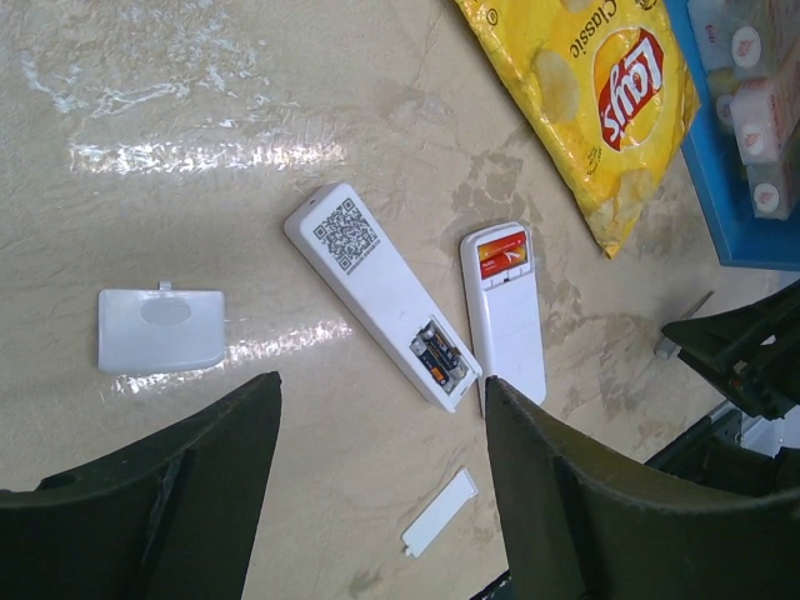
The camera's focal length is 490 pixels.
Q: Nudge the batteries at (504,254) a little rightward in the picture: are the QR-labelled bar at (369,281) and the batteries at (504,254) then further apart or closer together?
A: further apart
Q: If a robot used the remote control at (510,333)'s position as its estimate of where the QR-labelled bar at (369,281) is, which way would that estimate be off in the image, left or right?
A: right
